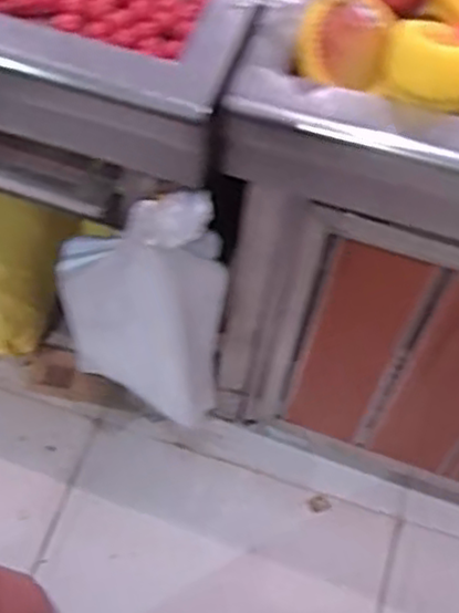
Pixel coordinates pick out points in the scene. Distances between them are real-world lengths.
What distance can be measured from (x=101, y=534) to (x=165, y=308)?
480 mm

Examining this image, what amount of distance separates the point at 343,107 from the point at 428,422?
616mm

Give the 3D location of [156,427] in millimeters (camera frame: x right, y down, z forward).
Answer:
(-141, 234, 1502)

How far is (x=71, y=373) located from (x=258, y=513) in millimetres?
452

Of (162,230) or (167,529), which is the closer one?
(162,230)

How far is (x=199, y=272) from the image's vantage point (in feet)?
3.678

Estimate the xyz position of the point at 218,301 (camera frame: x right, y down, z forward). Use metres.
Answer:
(-0.018, -0.006, 1.168)

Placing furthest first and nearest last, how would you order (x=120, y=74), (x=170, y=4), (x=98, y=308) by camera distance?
(x=98, y=308) → (x=170, y=4) → (x=120, y=74)

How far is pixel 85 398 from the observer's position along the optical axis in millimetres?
1519

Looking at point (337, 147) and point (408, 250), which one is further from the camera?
point (408, 250)

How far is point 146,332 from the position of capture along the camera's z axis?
119.7cm

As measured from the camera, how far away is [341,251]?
104.5 cm

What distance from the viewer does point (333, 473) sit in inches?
57.96

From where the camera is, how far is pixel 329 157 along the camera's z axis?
87.3cm

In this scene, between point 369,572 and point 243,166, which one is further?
point 369,572

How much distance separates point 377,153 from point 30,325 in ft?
2.711

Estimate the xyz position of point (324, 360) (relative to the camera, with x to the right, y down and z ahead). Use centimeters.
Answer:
(15.0, 8.8, 128.0)

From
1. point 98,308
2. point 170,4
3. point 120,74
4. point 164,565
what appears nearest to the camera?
point 120,74

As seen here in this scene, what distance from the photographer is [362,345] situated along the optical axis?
1.214m

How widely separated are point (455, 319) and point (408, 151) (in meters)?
0.321

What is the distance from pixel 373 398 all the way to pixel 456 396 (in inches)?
5.76

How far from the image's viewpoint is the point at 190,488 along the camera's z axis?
145.8cm

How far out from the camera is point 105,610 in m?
1.311
